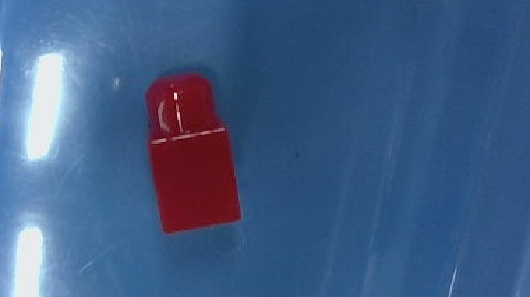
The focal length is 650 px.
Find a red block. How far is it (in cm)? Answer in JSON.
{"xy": [191, 158], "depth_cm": 25.0}
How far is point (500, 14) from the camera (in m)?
0.28
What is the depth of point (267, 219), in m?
0.29
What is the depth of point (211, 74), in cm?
27.8
